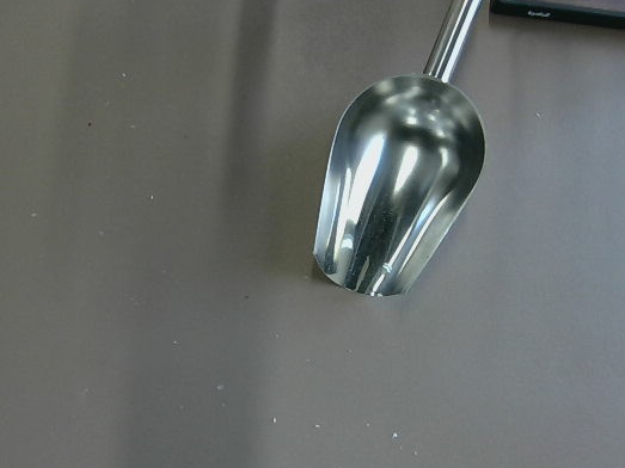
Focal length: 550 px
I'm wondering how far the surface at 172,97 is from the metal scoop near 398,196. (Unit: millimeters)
about 179 mm
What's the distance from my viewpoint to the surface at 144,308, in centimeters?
about 38.3 cm
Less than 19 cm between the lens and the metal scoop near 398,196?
no
